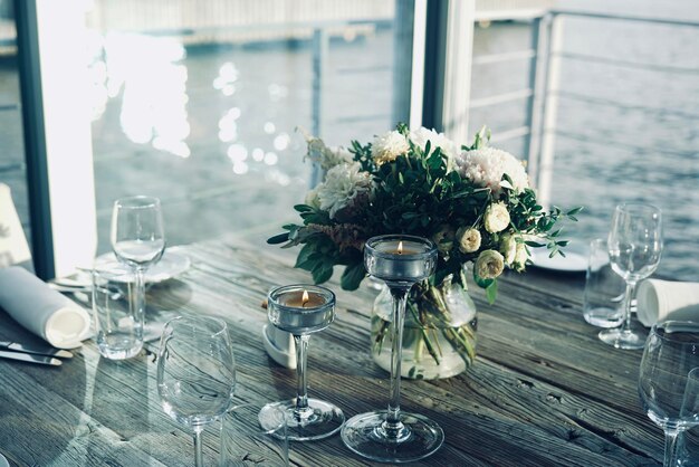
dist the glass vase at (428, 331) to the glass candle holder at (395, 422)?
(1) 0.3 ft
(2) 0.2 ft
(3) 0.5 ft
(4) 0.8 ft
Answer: 3
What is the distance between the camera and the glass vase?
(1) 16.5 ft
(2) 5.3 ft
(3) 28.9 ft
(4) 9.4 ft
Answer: 2
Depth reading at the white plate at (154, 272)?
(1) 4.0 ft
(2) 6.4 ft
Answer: 2
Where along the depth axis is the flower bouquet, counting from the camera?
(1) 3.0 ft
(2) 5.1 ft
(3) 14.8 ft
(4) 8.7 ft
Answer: 2
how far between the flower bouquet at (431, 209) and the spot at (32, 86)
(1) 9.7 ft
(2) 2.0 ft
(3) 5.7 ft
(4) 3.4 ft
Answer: 4
